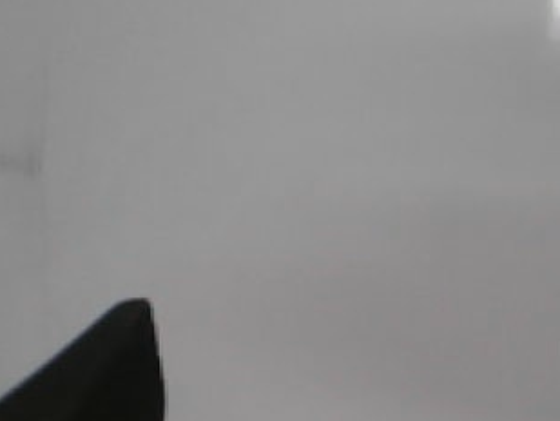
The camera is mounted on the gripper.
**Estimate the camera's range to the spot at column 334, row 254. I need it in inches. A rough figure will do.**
Measured from the camera, the spot at column 334, row 254 is 11 in away.

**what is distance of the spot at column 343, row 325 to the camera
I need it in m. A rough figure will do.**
The estimated depth of the spot at column 343, row 325 from the camera is 0.27 m.

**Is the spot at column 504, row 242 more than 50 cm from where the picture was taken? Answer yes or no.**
No

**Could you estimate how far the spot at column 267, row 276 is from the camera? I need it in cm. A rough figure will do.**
Looking through the camera, the spot at column 267, row 276 is about 28 cm away.

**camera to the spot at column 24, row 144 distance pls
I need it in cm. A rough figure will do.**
The distance between the lens and the spot at column 24, row 144 is 32 cm.

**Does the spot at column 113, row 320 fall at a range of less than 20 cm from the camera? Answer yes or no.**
Yes

